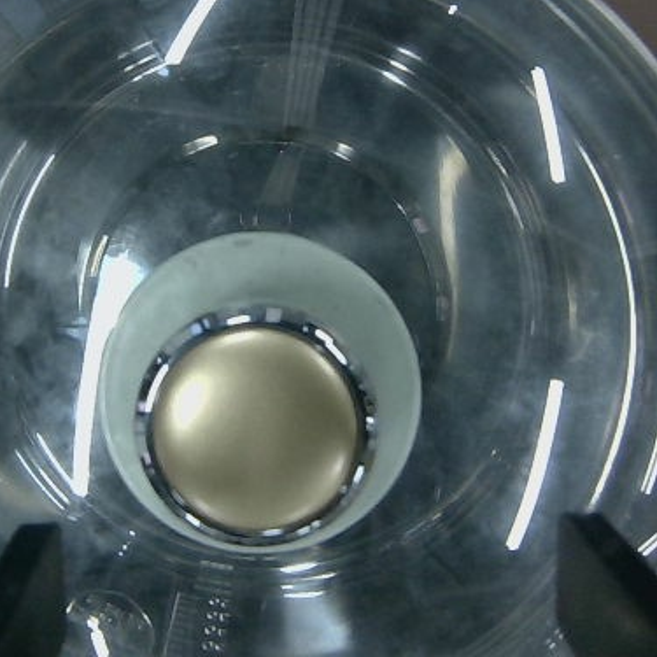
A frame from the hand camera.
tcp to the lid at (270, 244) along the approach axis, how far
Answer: 1.3 centimeters.
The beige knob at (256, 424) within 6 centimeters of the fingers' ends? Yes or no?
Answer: Yes.
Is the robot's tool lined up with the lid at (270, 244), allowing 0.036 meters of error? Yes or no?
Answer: No.
